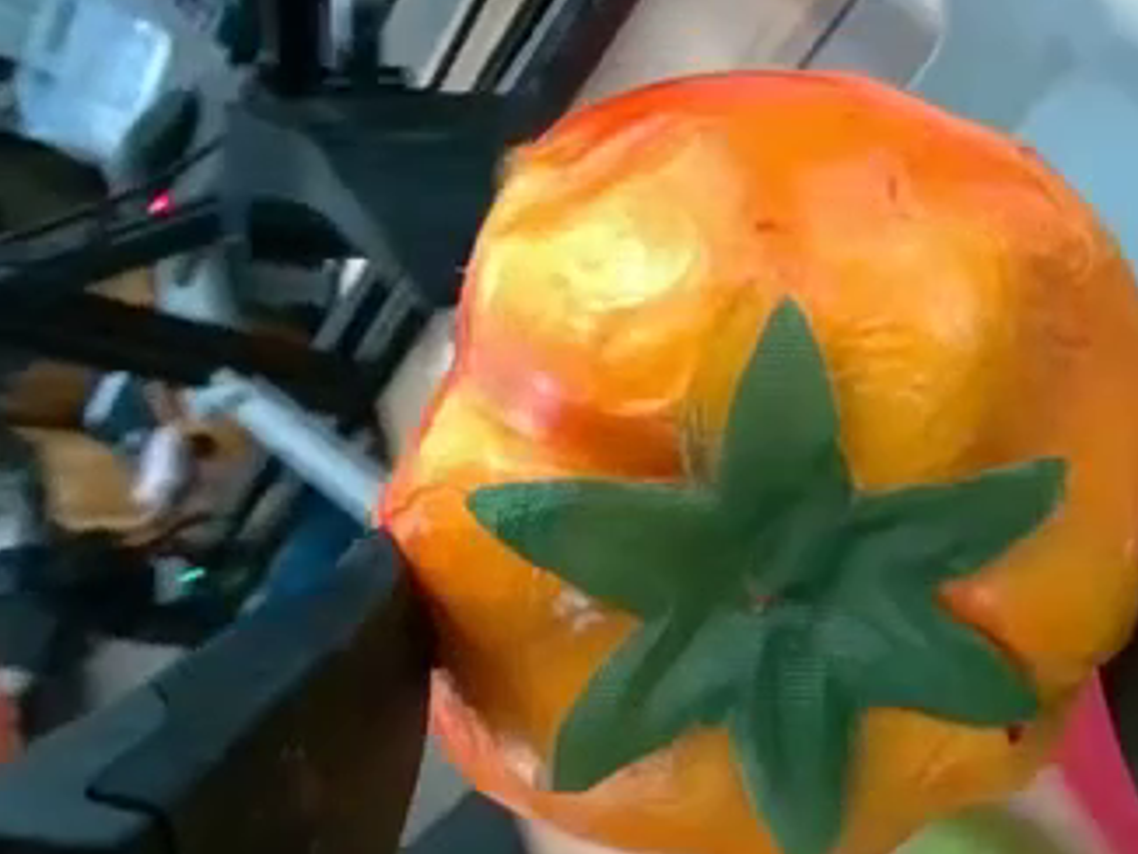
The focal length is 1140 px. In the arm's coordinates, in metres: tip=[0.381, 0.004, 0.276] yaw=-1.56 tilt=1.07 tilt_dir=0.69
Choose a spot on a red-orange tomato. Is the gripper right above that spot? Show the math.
Red-orange tomato: at (789, 470)
Where the gripper would land: (769, 584)
Offset right in the image ~ 0.020 m
Offset up in the image ~ 0.003 m
Image right, in the arm's axes = (cos(yaw), sin(yaw)) = (cos(-1.56), sin(-1.56)) = (0.011, -1.000)
Image up, in the arm's axes = (-sin(yaw), cos(yaw)) = (1.000, 0.011)
Move = offset right * image right + offset up * image up = 0.020 * (0.011, -1.000) + 0.003 * (1.000, 0.011) = (0.003, -0.020) m
Target = tip + move = (0.381, 0.004) + (0.003, -0.020) = (0.384, -0.016) m
Length of the move = sqrt(0.003**2 + (-0.020)**2) = 0.02022 m
Lined up (within 0.02 m)? 0.02022 >= 0.02, so no
